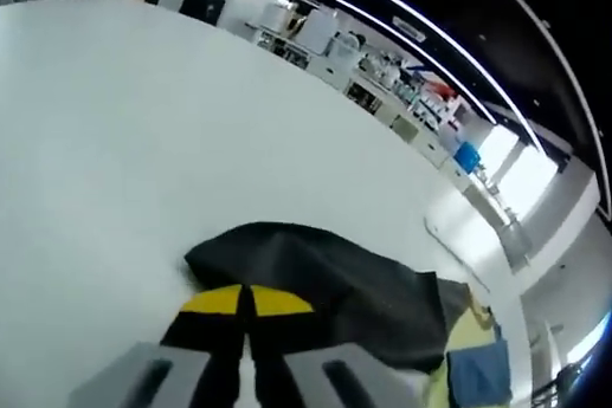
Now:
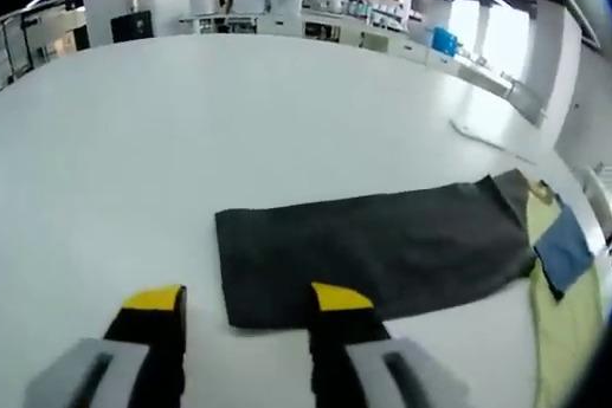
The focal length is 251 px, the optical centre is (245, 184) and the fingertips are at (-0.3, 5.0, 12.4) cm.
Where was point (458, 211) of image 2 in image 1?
[386, 281]
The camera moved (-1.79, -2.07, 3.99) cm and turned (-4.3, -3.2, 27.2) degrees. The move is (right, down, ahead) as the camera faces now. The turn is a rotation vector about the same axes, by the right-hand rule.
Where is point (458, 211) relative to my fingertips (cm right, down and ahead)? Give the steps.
Same point in image 1: (386, 281)
Lens distortion: too large to triangulate
Depth ≈ 17.2 cm
Right of the camera ≈ 20.2 cm
Down from the camera ≈ 2.5 cm
Offset = (right, down, depth) - fingertips = (20.2, 2.5, 17.2) - (-0.3, 5.0, 12.4) = (20.5, -2.5, 4.8) cm
Is that point where the fingertips would close? no
